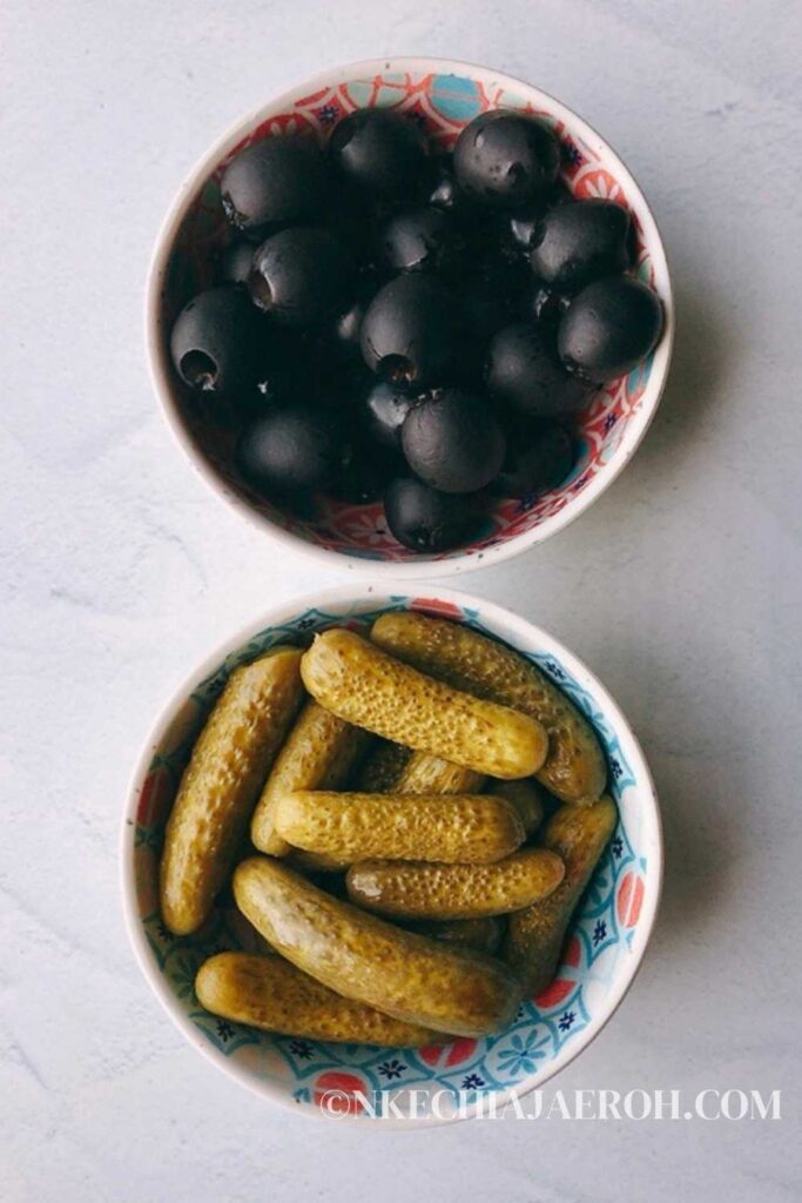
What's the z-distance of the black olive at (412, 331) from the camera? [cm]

41.7

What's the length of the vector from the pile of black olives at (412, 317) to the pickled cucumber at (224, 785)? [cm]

10.7

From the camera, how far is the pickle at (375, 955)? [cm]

42.8

